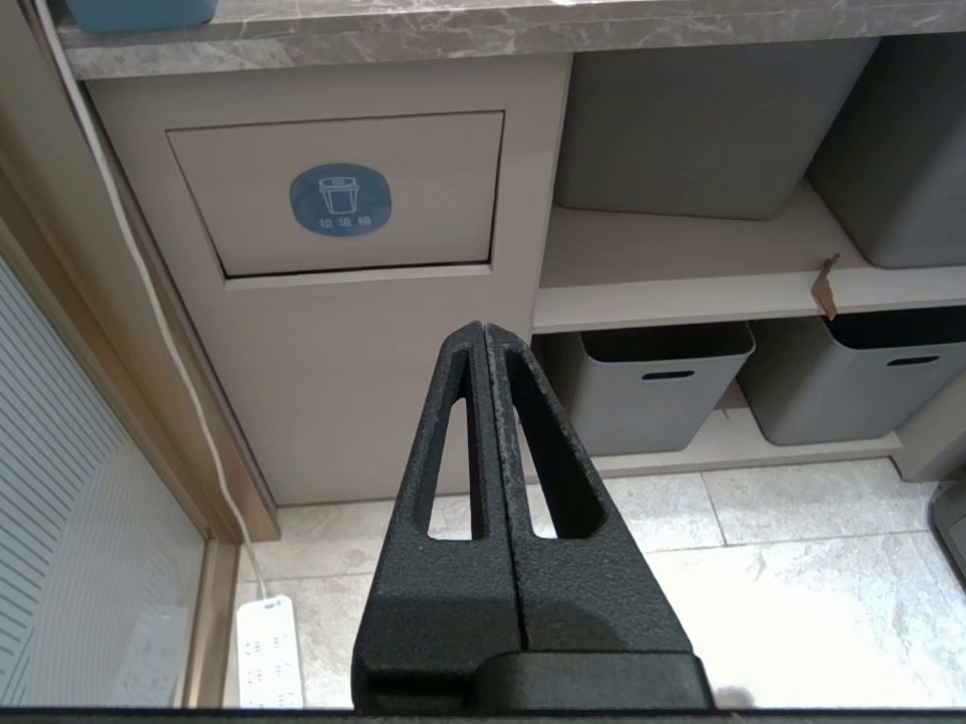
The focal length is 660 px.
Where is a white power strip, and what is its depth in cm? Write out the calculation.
Pixel: (263, 619)
Edge pixels: (237, 654), (299, 651)
Apparent size = sqrt((299 - 237)^2 + (654 - 651)^2) = 62 px
True size ≈ 9.6 cm
Depth = focal length * true size / apparent size = 660 * 9.6 / 62 = 102.2 cm
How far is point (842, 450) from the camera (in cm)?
119.9
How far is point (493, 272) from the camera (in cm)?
74.9
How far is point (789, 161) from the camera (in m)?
0.874
